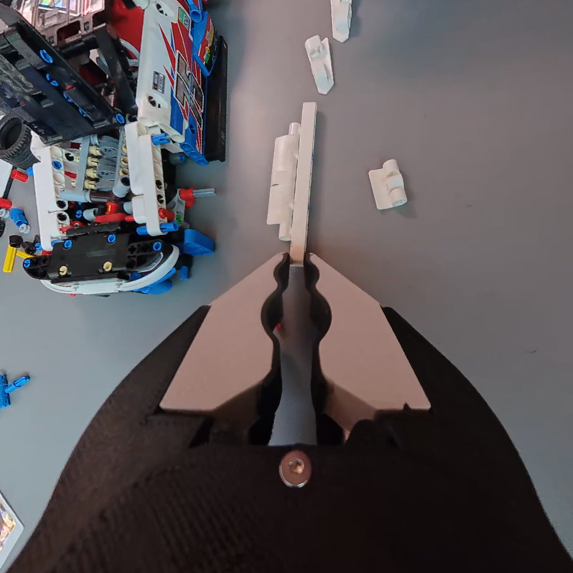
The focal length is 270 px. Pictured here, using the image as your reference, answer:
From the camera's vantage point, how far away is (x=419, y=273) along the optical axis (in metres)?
0.136

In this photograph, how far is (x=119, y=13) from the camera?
0.519 feet

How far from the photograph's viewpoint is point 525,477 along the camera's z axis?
0.051 m

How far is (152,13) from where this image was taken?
15.9cm

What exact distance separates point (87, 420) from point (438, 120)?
27.8cm

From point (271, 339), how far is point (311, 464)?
0.037 m

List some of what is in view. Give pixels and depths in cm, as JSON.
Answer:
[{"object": "car", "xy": [113, 153], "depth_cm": 17.5}, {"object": "white connector", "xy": [388, 188], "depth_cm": 14.5}, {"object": "long white Lego panel assembly", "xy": [301, 176], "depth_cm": 15.8}]

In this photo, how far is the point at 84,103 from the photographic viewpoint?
14.2 centimetres

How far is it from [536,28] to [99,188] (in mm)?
260

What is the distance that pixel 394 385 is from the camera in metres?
0.069

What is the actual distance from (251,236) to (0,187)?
0.825 feet

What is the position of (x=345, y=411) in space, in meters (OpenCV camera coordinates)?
(0.015, 0.031, 0.069)

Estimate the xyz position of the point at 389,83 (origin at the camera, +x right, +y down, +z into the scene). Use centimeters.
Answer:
(6.2, -12.1, 15.7)

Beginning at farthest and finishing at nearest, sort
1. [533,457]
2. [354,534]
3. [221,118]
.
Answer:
1. [221,118]
2. [533,457]
3. [354,534]

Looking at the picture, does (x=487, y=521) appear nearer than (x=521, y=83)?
Yes

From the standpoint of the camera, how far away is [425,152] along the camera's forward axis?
144 mm

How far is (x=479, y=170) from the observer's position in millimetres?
134

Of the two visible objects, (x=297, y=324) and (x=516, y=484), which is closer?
(x=516, y=484)
